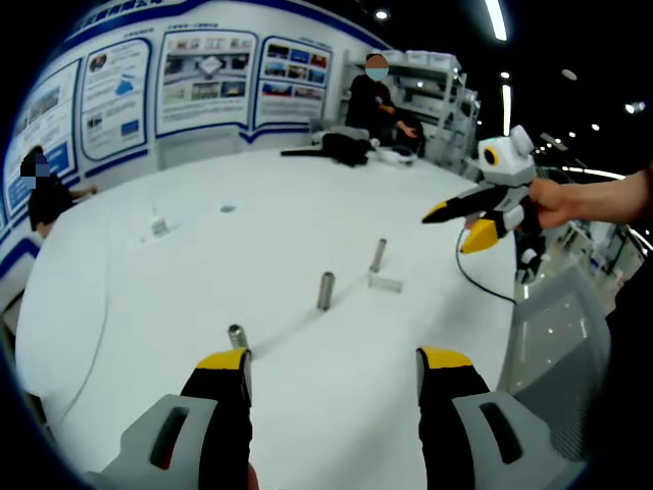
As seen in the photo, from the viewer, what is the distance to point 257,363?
197 millimetres

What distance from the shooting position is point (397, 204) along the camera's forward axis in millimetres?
609

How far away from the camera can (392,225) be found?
0.493 metres

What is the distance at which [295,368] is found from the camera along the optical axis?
202 mm

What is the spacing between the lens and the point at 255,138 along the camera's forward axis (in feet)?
6.516

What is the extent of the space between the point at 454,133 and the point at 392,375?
3371mm

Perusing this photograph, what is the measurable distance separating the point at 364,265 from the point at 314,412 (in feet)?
0.799

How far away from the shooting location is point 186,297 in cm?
24.4

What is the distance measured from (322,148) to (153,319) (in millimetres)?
1045

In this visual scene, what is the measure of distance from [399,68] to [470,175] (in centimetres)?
333.3

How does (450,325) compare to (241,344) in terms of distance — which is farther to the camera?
(450,325)

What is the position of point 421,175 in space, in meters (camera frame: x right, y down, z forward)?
(0.493, -0.402, 1.044)

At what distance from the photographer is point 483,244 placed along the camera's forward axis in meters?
0.177

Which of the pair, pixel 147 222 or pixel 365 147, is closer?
pixel 147 222

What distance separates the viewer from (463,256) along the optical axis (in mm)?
428

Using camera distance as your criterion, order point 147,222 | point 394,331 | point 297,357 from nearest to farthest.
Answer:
1. point 297,357
2. point 394,331
3. point 147,222

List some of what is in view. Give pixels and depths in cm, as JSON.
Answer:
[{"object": "loose spring", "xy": [386, 283], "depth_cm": 31.9}]

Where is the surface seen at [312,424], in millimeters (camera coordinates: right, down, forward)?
(-17, 163, 154)
